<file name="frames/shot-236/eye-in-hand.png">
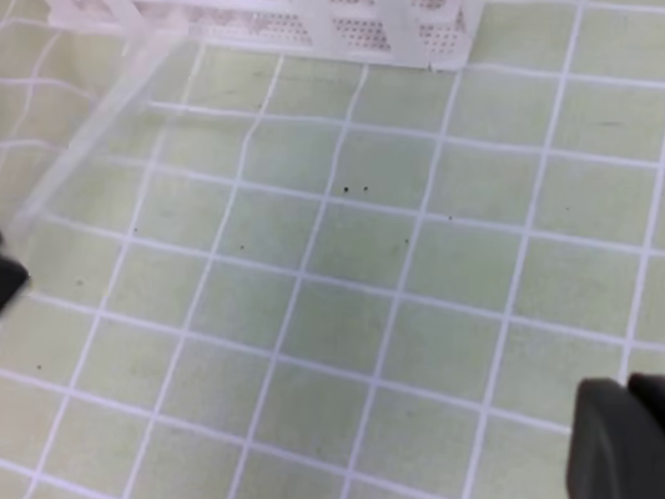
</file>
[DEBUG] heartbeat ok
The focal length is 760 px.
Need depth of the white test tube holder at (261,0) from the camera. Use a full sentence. The distance between the lens and the white test tube holder at (261,0) is 36.7 centimeters.
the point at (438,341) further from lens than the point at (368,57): No
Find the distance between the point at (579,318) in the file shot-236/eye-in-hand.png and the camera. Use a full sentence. The camera sees the point at (579,318) in the file shot-236/eye-in-hand.png at a depth of 30.7 centimeters.
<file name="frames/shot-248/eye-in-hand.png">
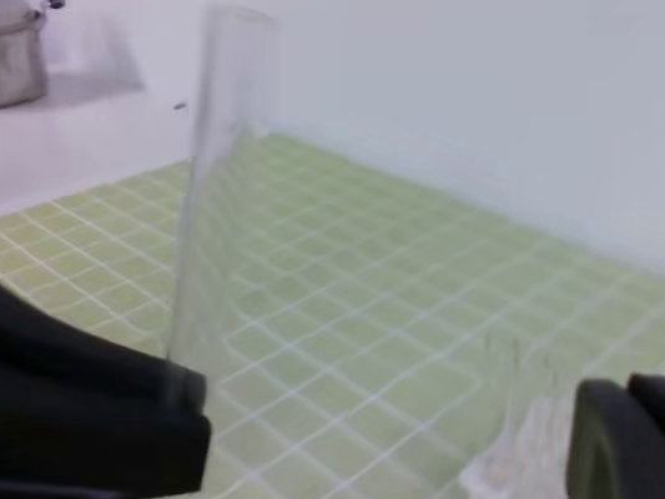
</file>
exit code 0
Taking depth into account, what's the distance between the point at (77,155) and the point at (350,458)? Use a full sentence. A string stretched from the point at (77,155) to the point at (350,458) would measure 73.2 centimeters.
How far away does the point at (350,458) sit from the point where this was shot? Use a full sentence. In this image, the depth of the point at (350,458) is roughly 51.3 centimeters.
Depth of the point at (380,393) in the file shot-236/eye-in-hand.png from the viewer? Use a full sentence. The distance between the camera and the point at (380,393) in the file shot-236/eye-in-hand.png comes out to 31.8 centimeters.
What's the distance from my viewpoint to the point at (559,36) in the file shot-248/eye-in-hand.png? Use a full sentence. From the lens, the point at (559,36) in the file shot-248/eye-in-hand.png is about 75.6 centimeters away.
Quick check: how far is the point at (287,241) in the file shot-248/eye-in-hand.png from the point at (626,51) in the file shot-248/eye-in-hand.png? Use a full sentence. The vector from the point at (287,241) in the file shot-248/eye-in-hand.png to the point at (626,51) in the file shot-248/eye-in-hand.png has a length of 37.5 centimeters.
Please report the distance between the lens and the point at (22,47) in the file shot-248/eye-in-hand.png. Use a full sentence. The point at (22,47) in the file shot-248/eye-in-hand.png lies at roughly 129.6 centimeters from the camera.
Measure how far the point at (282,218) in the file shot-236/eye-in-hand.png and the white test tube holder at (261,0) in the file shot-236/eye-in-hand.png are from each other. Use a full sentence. The distance separating the point at (282,218) in the file shot-236/eye-in-hand.png and the white test tube holder at (261,0) in the file shot-236/eye-in-hand.png is roughly 10.4 centimeters.
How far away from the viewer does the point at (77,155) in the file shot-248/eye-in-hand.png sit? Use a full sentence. The point at (77,155) in the file shot-248/eye-in-hand.png lies at roughly 108.1 centimeters from the camera.
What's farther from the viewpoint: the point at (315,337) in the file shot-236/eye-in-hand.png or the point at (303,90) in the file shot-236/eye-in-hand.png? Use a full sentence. Of the point at (315,337) in the file shot-236/eye-in-hand.png and the point at (303,90) in the file shot-236/eye-in-hand.png, the camera is farther from the point at (303,90) in the file shot-236/eye-in-hand.png.
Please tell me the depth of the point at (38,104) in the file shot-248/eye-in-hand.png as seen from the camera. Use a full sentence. The scene depth at the point at (38,104) in the file shot-248/eye-in-hand.png is 129.2 centimeters.
